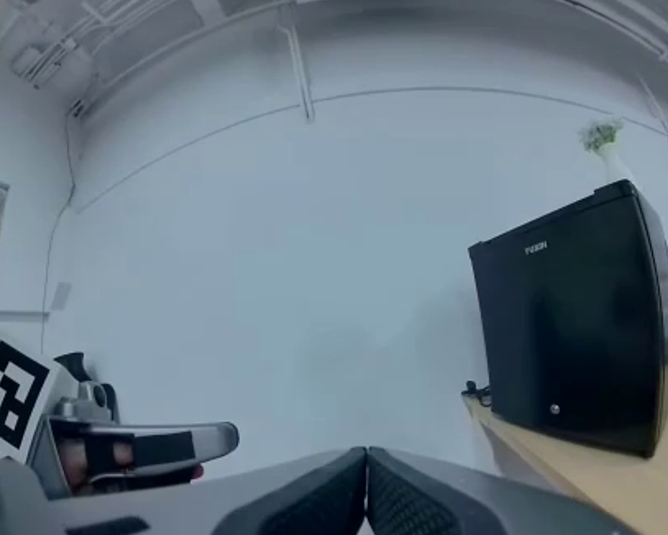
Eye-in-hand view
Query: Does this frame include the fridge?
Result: Yep
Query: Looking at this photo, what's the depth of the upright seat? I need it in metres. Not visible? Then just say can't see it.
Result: can't see it
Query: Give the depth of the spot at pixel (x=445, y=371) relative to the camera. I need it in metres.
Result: 0.796 m
